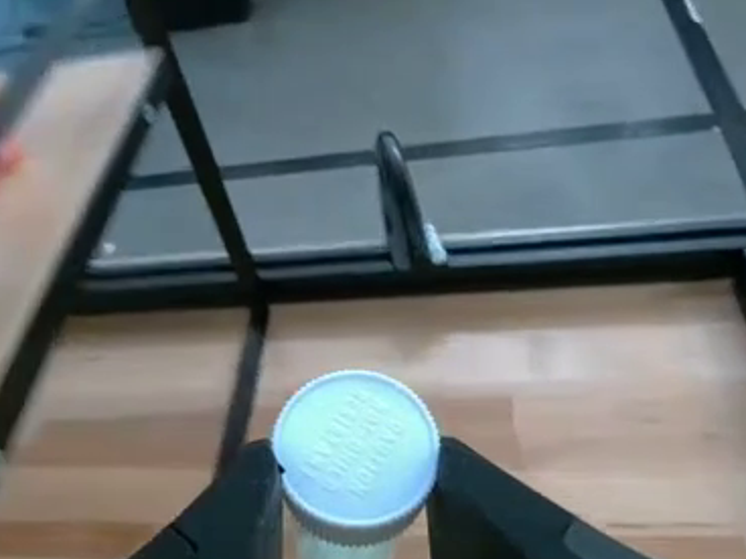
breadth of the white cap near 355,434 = 0.024 meters
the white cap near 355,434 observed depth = 0.102 meters
